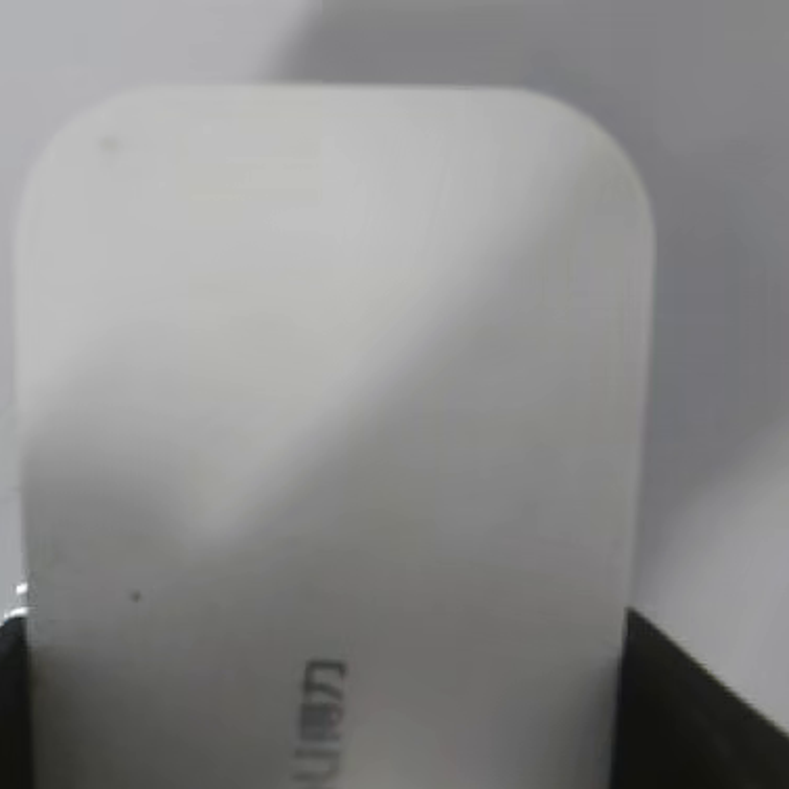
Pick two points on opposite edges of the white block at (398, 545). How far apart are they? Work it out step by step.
Actual size ≈ 6.1 cm
Endpoints: (26, 545), (630, 545)
Size in pixels = 630 - 26 = 604 px
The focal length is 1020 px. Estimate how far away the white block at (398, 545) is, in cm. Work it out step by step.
Distance from the camera = focal length × actual size / size in pixels = 1020 × 6.1 / 604 = 10.3 cm
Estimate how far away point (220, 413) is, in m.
0.102
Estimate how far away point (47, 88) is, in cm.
17.3
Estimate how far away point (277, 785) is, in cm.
10.6
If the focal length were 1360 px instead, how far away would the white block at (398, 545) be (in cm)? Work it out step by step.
Distance from the camera = focal length × actual size / size in pixels = 1360 × 6.1 / 604 = 13.7 cm
